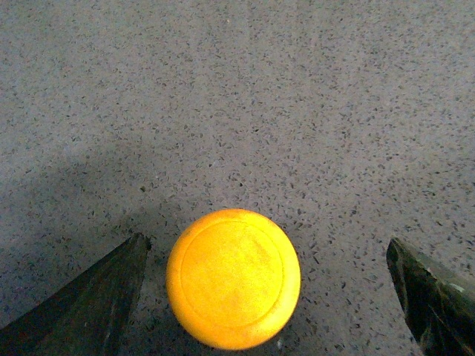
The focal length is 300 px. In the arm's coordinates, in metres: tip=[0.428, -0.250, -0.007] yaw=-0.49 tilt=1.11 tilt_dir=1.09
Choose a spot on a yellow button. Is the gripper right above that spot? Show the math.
Yellow button: at (234, 279)
Spot straight below the gripper: (263, 244)
Gap right in the picture: about -0.010 m
Gap up in the picture: about -0.018 m
Picture right, in the arm's axes = (cos(yaw), sin(yaw)) = (cos(-0.49), sin(-0.49)) = (0.882, -0.471)
Picture up, in the arm's axes = (-sin(yaw), cos(yaw)) = (0.471, 0.882)
Move = gap right * picture right + gap up * picture up = -0.010 * (0.882, -0.471) + (-0.018) * (0.471, 0.882) = (-0.017, -0.011) m
New position = tip + move = (0.428, -0.250) + (-0.017, -0.011) = (0.411, -0.261) m
Distance to move = sqrt((-0.017)^2 + (-0.011)^2) = 0.02025 m
Lined up (within 0.02 m)? 0.02025 >= 0.02, so no
